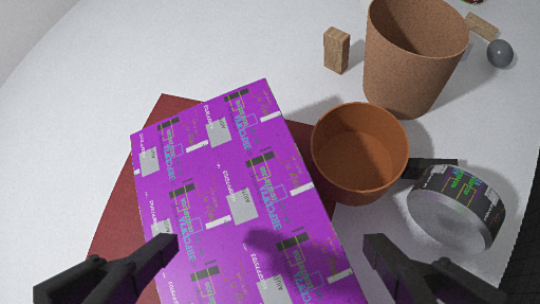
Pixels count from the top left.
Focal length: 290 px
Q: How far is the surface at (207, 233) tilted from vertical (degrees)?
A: 90
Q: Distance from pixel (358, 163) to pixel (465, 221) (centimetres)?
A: 12.5
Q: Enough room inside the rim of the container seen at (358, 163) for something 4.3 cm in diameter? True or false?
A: True
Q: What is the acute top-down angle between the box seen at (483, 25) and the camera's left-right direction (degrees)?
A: 44
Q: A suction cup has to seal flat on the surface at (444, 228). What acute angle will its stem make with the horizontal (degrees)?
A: 0
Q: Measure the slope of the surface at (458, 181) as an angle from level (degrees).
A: 26
